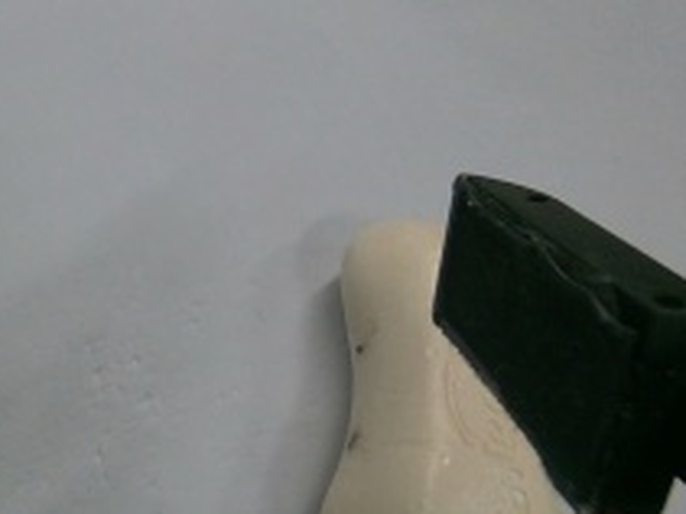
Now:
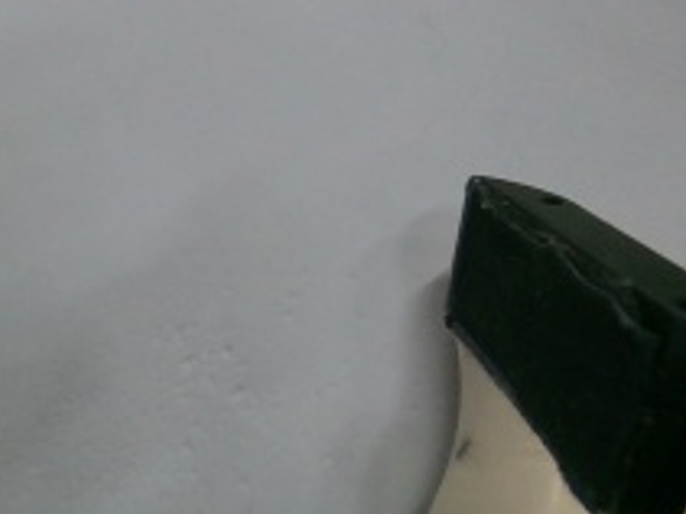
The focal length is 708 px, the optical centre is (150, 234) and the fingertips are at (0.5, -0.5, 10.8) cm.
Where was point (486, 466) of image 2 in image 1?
[371, 456]
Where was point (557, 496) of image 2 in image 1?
[434, 480]
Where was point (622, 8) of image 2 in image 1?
[498, 20]
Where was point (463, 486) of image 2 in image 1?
[352, 475]
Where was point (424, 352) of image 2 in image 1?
[321, 352]
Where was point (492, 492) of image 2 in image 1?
[377, 480]
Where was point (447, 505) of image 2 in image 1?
[339, 494]
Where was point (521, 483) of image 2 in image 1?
[401, 469]
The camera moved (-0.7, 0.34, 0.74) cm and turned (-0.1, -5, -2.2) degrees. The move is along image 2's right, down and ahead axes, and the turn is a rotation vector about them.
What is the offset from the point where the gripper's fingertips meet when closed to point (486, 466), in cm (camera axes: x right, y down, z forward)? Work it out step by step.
Same point in image 1: (371, 456)
Lens distortion: small
Without the rotation = (371, 456) rotated by (0.1, 5, 2.2) degrees = (432, 471)
Disparity in x = 432 - 486 = -54 px
Pixels from centre = 432 - 150 = 282 px
Depth = (focal length * move right - pixels from centre * move ahead) / disparity = (708 * (-0.7) - 282 * 0.74) / (-54) = (-495.6 - 208.68) / (-54) = -704.28 / (-54) = 13.0 cm
Right of the camera = (x - centre x) * depth / focal length = (486 - 150) * 13.0 / 708 = 6.2 cm
Down from the camera = (y - centre y) * depth / focal length = (466 - 234) * 13.0 / 708 = 4.3 cm
Offset = (right, down, depth) - fingertips = (6.2, 4.3, 13.0) - (0.5, -0.5, 10.8) = (5.7, 4.8, 2.2) cm
Between the fingers? no
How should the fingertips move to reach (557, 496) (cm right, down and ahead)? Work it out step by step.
Same point in image 1: (434, 480)
Lens distortion: small
Without the rotation = (434, 480) rotated by (0.1, 5, 2.2) degrees = (498, 501)
Disparity in x = 498 - 557 = -59 px
Pixels from centre = 498 - 150 = 348 px
Depth = (focal length * move right - pixels from centre * move ahead) / disparity = (708 * (-0.7) - 348 * 0.74) / (-59) = (-495.6 - 257.52) / (-59) = -753.12 / (-59) = 12.8 cm
Right of the camera = (x - centre x) * depth / focal length = (557 - 150) * 12.8 / 708 = 7.4 cm
Down from the camera = (y - centre y) * depth / focal length = (496 - 234) * 12.8 / 708 = 4.7 cm
Offset = (right, down, depth) - fingertips = (7.4, 4.7, 12.8) - (0.5, -0.5, 10.8) = (6.9, 5.2, 2.0) cm
Between the fingers? no
